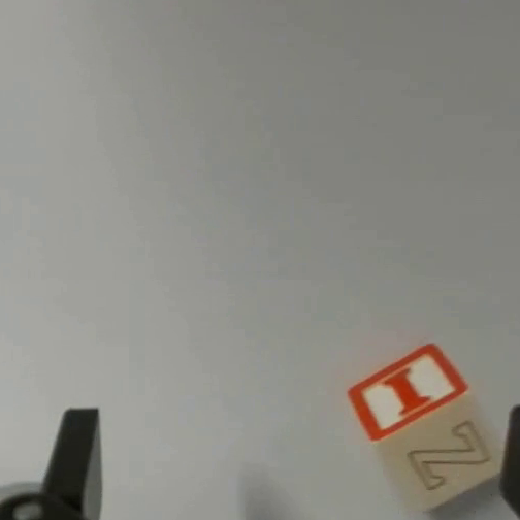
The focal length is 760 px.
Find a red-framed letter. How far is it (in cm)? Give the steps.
Location: (434, 434)
Edge pixels: (392, 363), (461, 494)
Apparent size = sqrt((461 - 392)**2 + (494 - 363)**2) = 148 px
Physical size ~ 4.3 cm
Distance from the camera = focal length * physical size / apparent size = 760 * 4.3 / 148 = 22.1 cm
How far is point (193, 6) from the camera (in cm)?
18.5
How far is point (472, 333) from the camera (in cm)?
22.8
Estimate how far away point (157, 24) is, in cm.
18.7
